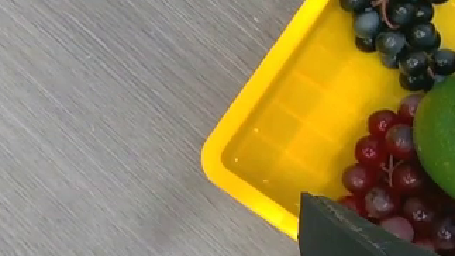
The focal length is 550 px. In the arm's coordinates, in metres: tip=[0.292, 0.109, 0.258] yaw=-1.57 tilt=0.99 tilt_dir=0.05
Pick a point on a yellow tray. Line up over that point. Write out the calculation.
Yellow tray: pixel (283, 141)
Spot straight below the gripper: (173, 200)
Offset right in the picture ≈ 0.077 m
Offset up in the picture ≈ 0.042 m
Picture right, in the arm's axes = (cos(yaw), sin(yaw)) = (cos(-1.57), sin(-1.57)) = (0.001, -1.000)
Picture up, in the arm's axes = (-sin(yaw), cos(yaw)) = (1.000, 0.001)
Move = offset right × picture right + offset up × picture up = 0.077 × (0.001, -1.000) + 0.042 × (1.000, 0.001) = (0.042, -0.077) m
Goal = tip + move = (0.292, 0.109) + (0.042, -0.077) = (0.334, 0.032) m
Distance to move = √(0.042² + (-0.077)²) = 0.088 m
Lined up already (within 0.02 m)? 0.088 ≥ 0.02, so no
